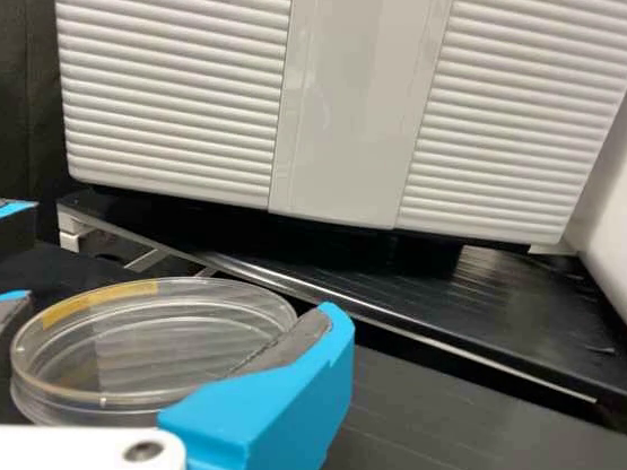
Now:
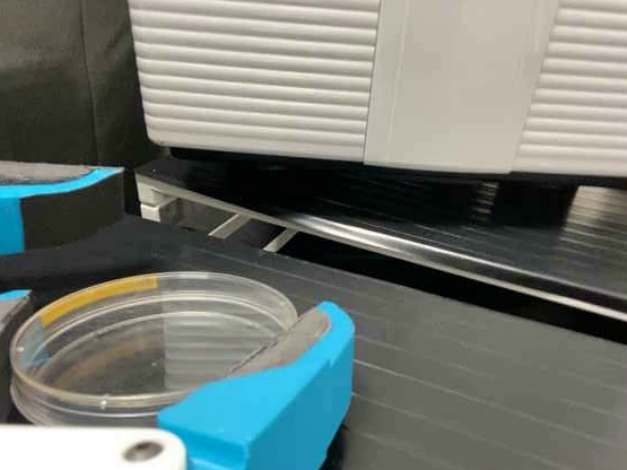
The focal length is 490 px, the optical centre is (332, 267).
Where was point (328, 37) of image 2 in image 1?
[237, 101]
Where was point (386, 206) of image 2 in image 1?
[293, 249]
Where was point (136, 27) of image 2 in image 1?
[62, 74]
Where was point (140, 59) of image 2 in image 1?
[64, 101]
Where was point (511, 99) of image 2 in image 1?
[393, 168]
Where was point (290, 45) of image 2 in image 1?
[204, 104]
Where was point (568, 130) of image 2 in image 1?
[442, 197]
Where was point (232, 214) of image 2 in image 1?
[149, 249]
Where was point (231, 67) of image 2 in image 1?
[148, 116]
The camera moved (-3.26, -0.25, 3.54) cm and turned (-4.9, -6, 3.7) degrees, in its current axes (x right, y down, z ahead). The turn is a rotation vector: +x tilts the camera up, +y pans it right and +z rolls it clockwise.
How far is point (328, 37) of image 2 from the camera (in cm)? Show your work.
Match in image 1: (237, 101)
Lens distortion: small
Without the rotation = (237, 101) rotated by (4.9, 6, -3.7) degrees = (275, 61)
Parallax in x = 275 - 328 = -53 px
Pixels from centre = 275 - 332 = -57 px
Depth = (focal length × move right - pixels from centre × move ahead) / parallax = (490 × (-3.26) - (-57) × 3.54) / (-53) = (-1597.4 - (-201.78)) / (-53) = -1395.62 / (-53) = 26.3 cm
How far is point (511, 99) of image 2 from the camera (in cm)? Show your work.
Match in image 1: (393, 168)
Lens distortion: small
Without the rotation = (393, 168) rotated by (4.9, 6, -3.7) degrees = (440, 116)
Parallax in x = 440 - 511 = -71 px
Pixels from centre = 440 - 332 = 108 px
Depth = (focal length × move right - pixels from centre × move ahead) / parallax = (490 × (-3.26) - 108 × 3.54) / (-71) = (-1597.4 - 382.32) / (-71) = -1979.72 / (-71) = 27.9 cm
